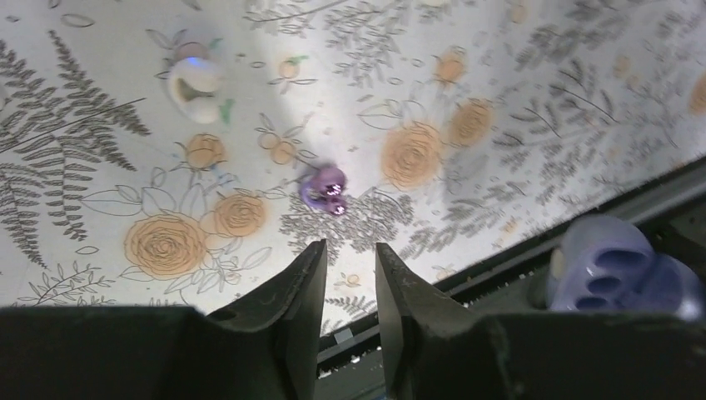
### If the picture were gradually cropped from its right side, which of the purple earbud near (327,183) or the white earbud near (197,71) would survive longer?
The white earbud

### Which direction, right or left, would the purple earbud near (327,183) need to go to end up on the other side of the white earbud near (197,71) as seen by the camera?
Left

